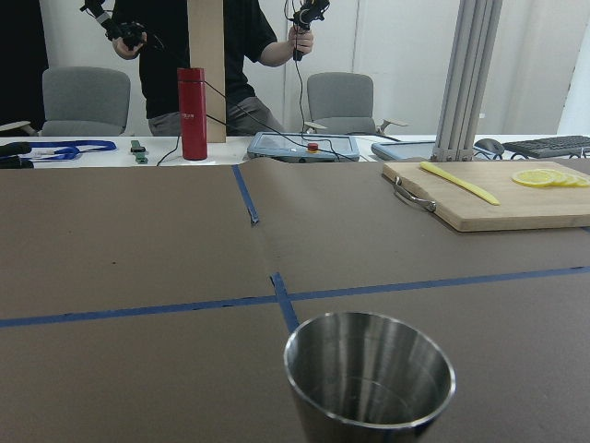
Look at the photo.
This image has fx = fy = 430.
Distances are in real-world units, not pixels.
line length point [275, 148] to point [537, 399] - 947 millimetres
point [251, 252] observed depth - 434 millimetres
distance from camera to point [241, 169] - 691 millimetres
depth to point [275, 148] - 1139 millimetres
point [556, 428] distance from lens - 248 millimetres
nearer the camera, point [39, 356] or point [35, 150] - Point [39, 356]
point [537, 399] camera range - 269 millimetres
